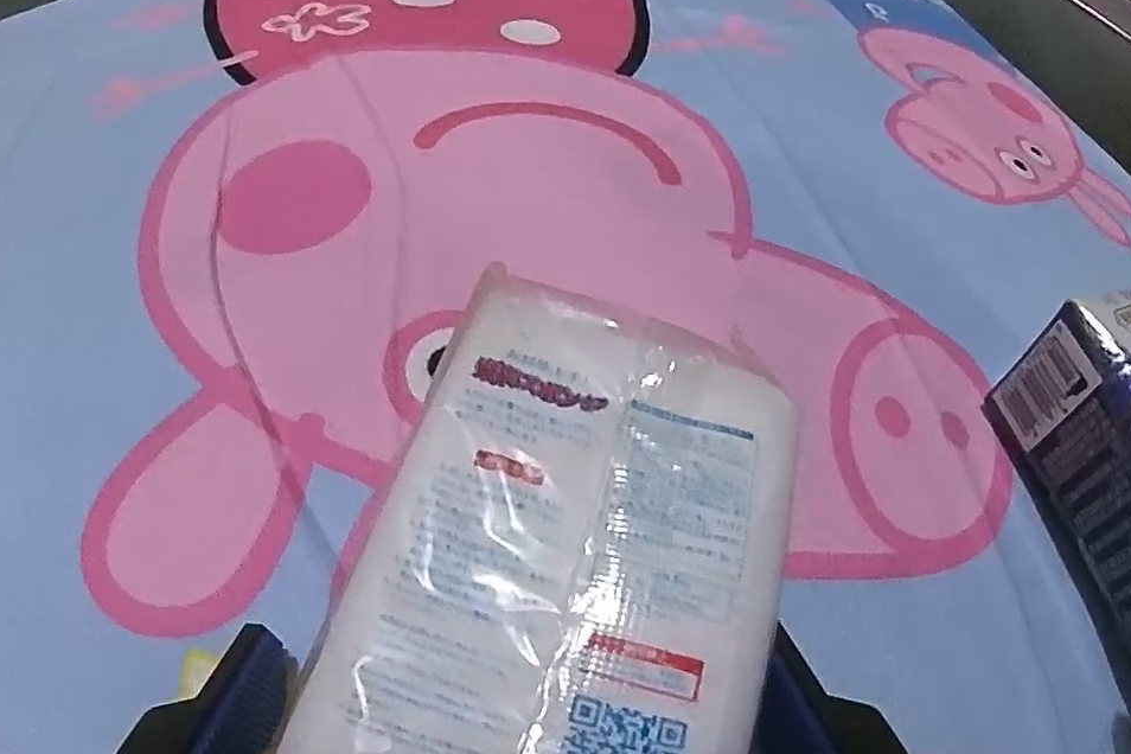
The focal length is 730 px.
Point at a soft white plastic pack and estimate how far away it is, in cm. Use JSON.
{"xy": [535, 682], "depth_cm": 9.3}
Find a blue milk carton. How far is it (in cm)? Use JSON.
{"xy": [1109, 420], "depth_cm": 12.8}
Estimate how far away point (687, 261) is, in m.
0.186
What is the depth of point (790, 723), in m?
0.090
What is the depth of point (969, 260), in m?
0.205
